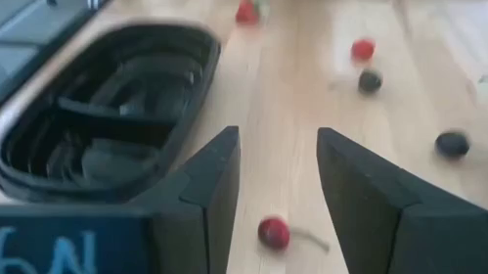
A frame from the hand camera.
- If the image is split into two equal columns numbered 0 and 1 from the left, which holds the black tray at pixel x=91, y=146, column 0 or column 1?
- Column 0
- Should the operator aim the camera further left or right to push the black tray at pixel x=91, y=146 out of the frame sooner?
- Right
